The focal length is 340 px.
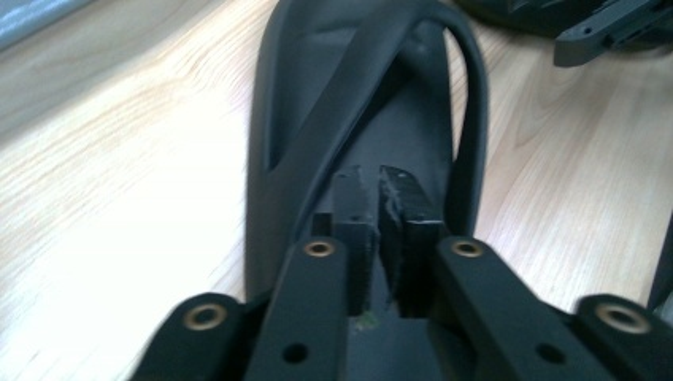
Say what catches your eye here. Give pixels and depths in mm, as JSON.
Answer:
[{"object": "footbed", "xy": [413, 119], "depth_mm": 201}]

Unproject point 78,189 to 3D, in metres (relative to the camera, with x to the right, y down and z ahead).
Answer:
(-0.116, 0.000, 0.154)

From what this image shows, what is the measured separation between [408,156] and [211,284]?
122 millimetres

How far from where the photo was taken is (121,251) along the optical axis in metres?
0.151

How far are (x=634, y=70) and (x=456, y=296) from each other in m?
0.358

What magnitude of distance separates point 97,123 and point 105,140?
0.40 inches

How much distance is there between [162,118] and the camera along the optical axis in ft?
0.572

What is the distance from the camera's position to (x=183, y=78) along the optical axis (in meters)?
0.184

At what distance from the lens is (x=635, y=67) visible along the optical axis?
30.0 cm

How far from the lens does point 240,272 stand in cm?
16.1

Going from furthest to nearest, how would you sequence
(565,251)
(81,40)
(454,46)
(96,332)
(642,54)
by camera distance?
1. (642,54)
2. (454,46)
3. (565,251)
4. (81,40)
5. (96,332)

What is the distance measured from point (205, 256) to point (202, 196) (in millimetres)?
29

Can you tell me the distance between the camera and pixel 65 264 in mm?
144

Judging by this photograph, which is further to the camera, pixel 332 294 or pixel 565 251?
pixel 565 251

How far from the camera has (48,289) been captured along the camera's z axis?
0.139 metres

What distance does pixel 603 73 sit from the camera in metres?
0.285

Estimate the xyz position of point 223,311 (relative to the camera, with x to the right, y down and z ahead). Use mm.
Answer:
(-20, 22, 60)

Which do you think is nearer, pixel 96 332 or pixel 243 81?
pixel 96 332
